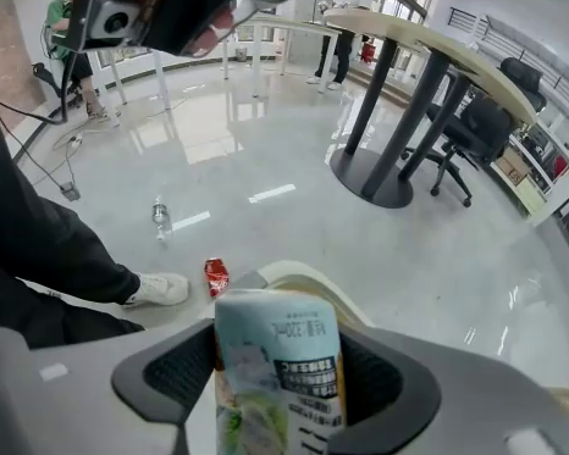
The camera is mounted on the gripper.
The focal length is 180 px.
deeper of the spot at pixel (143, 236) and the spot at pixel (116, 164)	The spot at pixel (116, 164).
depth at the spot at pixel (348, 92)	221.5 centimeters.
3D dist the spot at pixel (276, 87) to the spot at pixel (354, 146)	146.9 centimeters.
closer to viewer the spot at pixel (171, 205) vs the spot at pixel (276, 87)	The spot at pixel (171, 205).
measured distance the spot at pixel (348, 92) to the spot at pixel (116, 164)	283.1 centimeters.
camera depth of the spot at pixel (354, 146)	112.5 centimeters.
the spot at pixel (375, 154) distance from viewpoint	121.5 centimeters.
